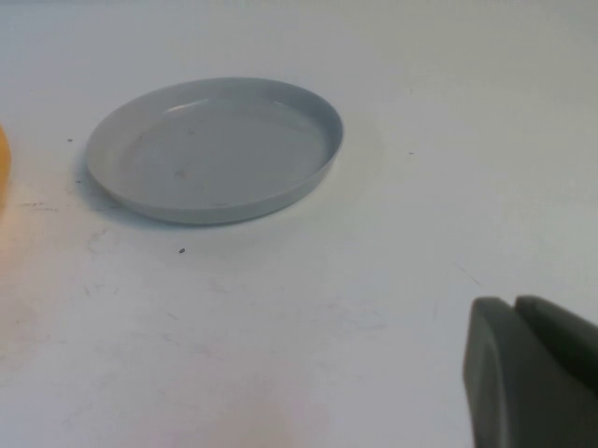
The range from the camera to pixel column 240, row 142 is 17.0 inches.
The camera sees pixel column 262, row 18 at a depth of 25.0 inches.
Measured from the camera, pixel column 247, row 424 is 10.0 inches away.
